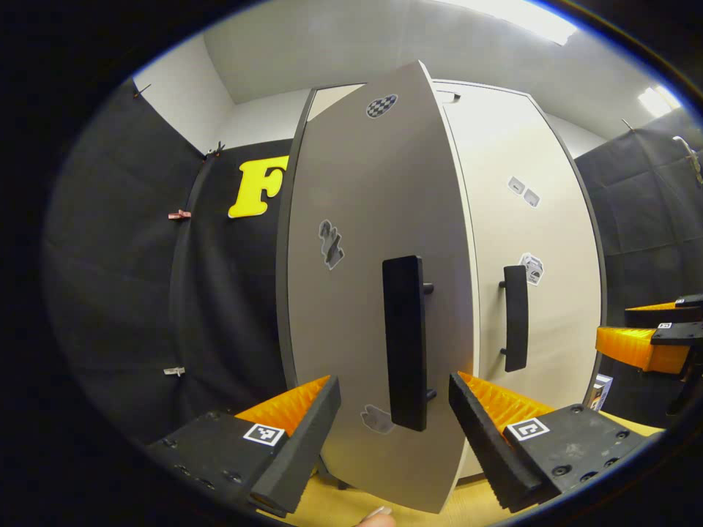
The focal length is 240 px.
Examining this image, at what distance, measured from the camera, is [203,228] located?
2.838ft

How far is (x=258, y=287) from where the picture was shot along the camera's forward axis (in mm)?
850

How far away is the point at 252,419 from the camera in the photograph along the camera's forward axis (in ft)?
0.245

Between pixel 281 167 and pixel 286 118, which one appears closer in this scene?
pixel 281 167

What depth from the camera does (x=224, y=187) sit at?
0.921 m

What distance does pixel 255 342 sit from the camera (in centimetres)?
80.5

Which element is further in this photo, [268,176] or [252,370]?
[268,176]

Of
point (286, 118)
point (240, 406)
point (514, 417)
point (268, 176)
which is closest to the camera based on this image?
point (514, 417)

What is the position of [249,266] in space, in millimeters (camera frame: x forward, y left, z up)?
(864, 405, -10)

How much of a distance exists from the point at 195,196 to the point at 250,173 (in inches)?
11.54

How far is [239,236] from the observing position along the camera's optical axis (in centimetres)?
88.4

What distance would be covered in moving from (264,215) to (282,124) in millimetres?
1004

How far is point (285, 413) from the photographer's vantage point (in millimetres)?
86

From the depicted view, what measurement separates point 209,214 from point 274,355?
28.26 inches

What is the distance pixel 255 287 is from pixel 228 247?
8.75 inches

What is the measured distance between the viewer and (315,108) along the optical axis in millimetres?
404

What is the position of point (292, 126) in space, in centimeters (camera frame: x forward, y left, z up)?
(132.3, 44.6, 105.0)

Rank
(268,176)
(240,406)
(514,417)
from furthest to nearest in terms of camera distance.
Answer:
(268,176) > (240,406) > (514,417)

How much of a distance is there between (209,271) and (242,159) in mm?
621

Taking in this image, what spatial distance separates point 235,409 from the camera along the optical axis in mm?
725

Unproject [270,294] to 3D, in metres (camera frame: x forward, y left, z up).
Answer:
(0.848, 0.310, -0.131)

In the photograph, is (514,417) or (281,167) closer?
(514,417)

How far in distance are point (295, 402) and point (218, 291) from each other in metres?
0.890
